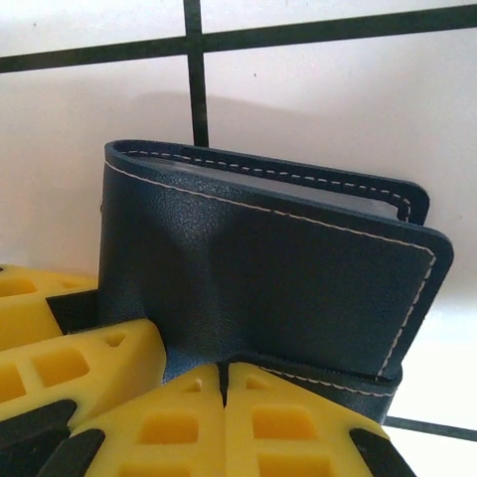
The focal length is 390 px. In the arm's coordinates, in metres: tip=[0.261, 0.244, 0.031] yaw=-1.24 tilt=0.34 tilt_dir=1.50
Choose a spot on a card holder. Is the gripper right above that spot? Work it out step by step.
Card holder: pixel (310, 267)
Where the gripper would land: (234, 367)
Gap right in the image ≈ 0.017 m
Gap up in the image ≈ 0.029 m
Image right, in the arm's axes = (cos(yaw), sin(yaw)) = (cos(-1.24), sin(-1.24)) = (0.325, -0.946)
Image up, in the arm's axes = (-sin(yaw), cos(yaw)) = (0.946, 0.325)
Move = gap right * image right + gap up * image up = 0.017 * (0.325, -0.946) + 0.029 * (0.946, 0.325) = (0.033, -0.007) m
Goal = tip + move = (0.261, 0.244) + (0.033, -0.007) = (0.294, 0.237) m
Length of the move = sqrt(0.033^2 + (-0.007)^2) = 0.034 m
Lined up (within 0.02 m)? 0.034 >= 0.02, so no
